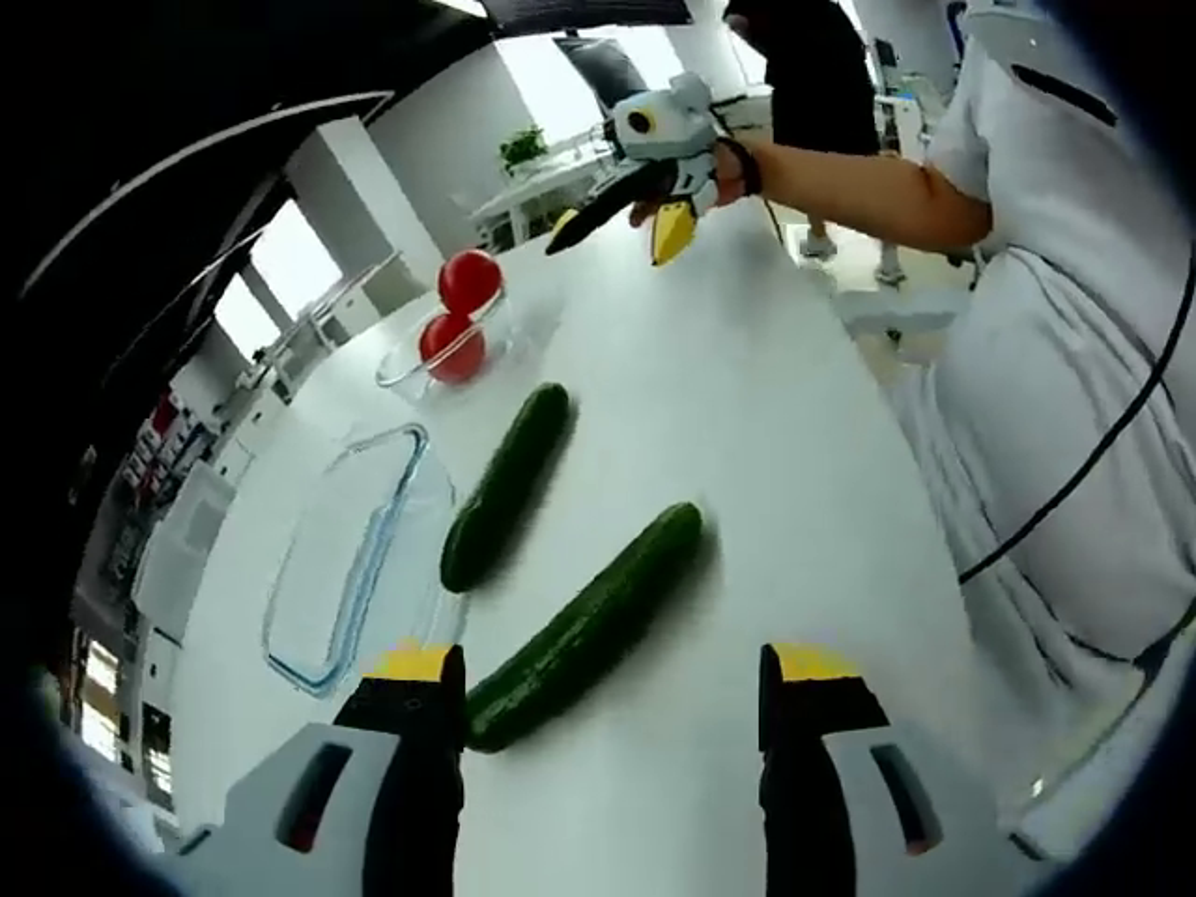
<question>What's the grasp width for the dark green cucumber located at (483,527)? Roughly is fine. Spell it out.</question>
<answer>Three centimetres.</answer>
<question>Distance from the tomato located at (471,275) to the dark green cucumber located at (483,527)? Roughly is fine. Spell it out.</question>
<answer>Twenty-five centimetres.</answer>
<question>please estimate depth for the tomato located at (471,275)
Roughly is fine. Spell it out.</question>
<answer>Thirty-four centimetres.</answer>
